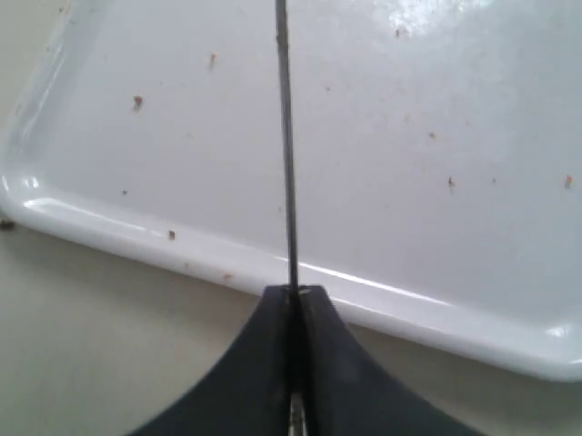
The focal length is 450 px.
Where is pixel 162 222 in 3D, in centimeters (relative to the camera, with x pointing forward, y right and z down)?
(18.7, -5.3, 1.1)

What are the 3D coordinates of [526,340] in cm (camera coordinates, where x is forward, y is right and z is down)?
(16.0, 8.4, 5.0)

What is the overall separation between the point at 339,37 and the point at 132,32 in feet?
0.328

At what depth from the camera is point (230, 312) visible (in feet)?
0.574

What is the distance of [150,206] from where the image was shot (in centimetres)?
19.0

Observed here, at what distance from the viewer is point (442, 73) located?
19.6cm

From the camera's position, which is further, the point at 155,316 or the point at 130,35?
the point at 130,35

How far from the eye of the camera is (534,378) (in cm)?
15.9

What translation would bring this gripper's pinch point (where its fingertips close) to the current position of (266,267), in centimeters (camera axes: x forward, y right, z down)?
(5.5, -1.0, -0.5)

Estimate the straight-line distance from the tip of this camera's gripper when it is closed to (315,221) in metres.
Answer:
0.066

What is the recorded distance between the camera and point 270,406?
0.065m

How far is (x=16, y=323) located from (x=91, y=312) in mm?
31

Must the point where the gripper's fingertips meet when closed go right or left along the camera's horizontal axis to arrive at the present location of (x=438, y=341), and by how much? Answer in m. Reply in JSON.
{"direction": "right", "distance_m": 0.052}

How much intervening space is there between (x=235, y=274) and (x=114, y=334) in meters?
0.054

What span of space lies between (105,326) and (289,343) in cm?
11.1

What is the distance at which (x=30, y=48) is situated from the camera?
22.5 cm

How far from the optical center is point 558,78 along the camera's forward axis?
0.191 metres

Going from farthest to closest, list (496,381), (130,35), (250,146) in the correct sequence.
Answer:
(130,35)
(250,146)
(496,381)

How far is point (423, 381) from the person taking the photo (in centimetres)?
16.2

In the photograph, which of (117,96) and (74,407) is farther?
(117,96)

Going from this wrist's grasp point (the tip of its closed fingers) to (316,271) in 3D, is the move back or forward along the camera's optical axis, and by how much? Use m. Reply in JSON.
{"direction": "forward", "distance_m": 0.055}

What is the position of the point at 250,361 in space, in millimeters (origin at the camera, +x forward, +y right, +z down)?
(79, -7, 29)

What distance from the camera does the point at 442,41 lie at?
0.658ft

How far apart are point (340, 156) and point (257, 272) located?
60 mm

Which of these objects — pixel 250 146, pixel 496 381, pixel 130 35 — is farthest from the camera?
pixel 130 35

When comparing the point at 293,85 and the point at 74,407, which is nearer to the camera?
the point at 74,407

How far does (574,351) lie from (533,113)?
0.307ft
